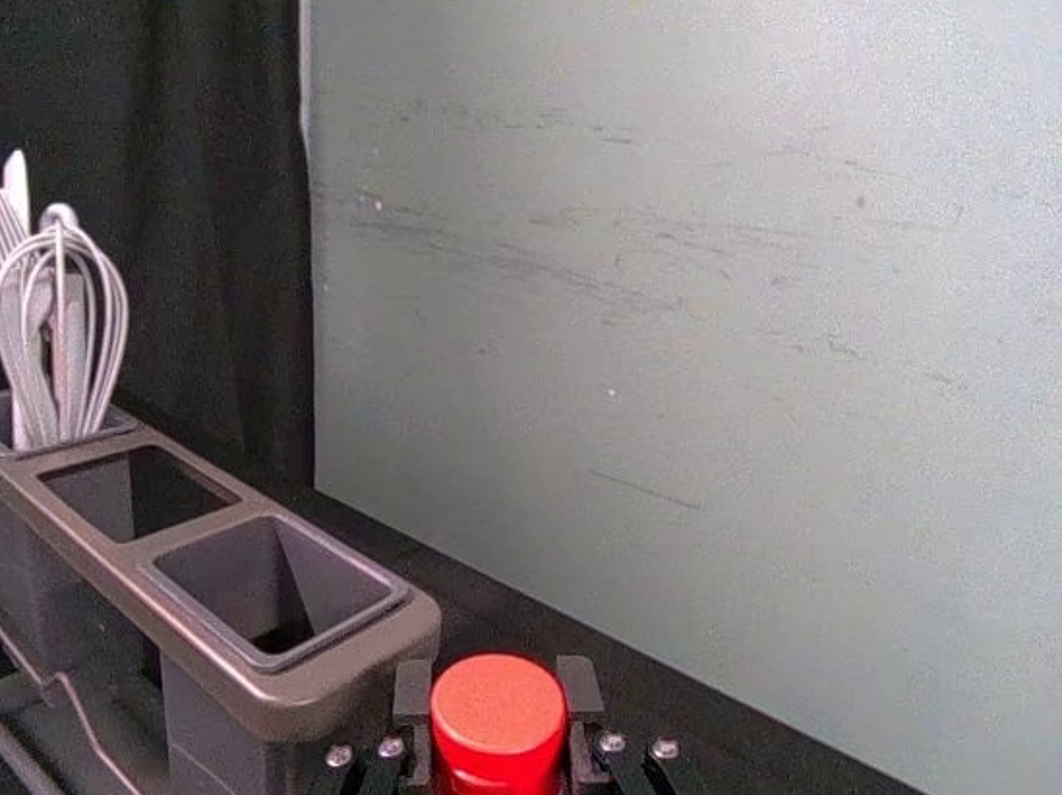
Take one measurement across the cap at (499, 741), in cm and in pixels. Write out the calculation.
Actual size ~ 2.4 cm
Edge pixels: (432, 741), (565, 741)
Apparent size = 565 - 432 = 133 px
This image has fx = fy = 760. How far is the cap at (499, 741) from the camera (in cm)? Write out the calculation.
Depth = focal length * actual size / apparent size = 760 * 2.4 / 133 = 13.7 cm
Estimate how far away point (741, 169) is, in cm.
64.7
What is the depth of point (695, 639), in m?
0.80
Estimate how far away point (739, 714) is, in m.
0.41
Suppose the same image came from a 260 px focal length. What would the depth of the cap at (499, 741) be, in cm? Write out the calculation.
Depth = focal length * actual size / apparent size = 260 * 2.4 / 133 = 4.7 cm
